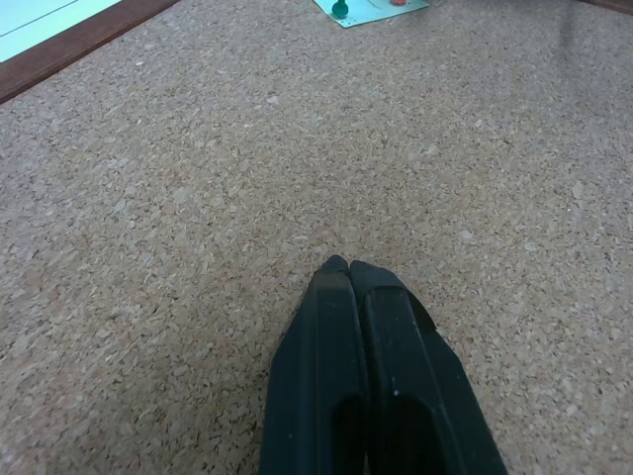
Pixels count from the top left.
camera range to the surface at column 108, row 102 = 5.6 inches
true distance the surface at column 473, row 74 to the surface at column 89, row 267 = 6.2 inches
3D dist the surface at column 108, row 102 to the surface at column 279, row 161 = 2.8 inches
